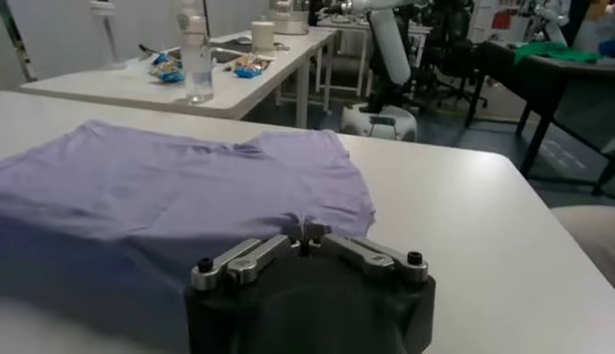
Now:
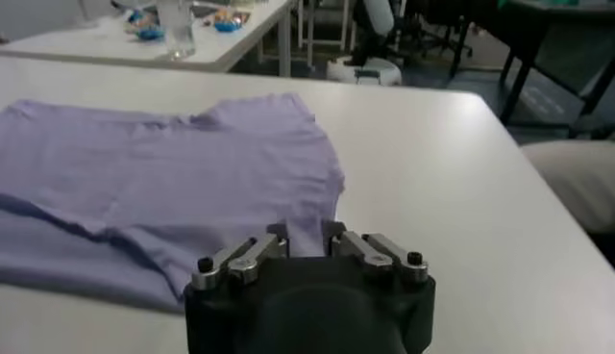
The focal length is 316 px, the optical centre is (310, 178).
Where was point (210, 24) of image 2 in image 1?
[231, 70]
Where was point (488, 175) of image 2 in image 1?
[526, 253]
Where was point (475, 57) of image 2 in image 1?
[490, 108]
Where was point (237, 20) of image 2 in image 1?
[258, 67]
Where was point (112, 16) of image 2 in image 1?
[139, 59]
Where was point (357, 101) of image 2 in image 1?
[376, 157]
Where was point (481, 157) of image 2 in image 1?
[516, 229]
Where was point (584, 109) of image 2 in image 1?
[608, 166]
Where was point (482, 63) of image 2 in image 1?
[498, 114]
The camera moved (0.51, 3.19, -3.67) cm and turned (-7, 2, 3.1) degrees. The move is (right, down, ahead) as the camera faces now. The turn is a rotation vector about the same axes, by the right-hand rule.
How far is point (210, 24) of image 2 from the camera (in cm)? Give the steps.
Match in image 1: (231, 70)
Lens distortion: small
Without the rotation = (231, 70) rotated by (7, -2, -3.1) degrees = (208, 29)
Disparity in y = 29 - 24 = 5 px, too small to triangulate
Depth ≈ 105.5 cm
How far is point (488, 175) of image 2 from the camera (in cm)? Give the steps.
Match in image 1: (526, 253)
Lens distortion: small
Without the rotation = (526, 253) rotated by (7, -2, -3.1) degrees = (509, 201)
Disparity in y = 201 - 175 = 26 px
Pixels from centre = 201 - 178 = 23 px
Depth = (focal length * move down - pixels from centre * move ahead) / disparity = (316 * 3.19 - 23 * (-3.67)) / 26 = (1008.04 - (-84.41)) / 26 = 1092.45 / 26 = 42.0 cm
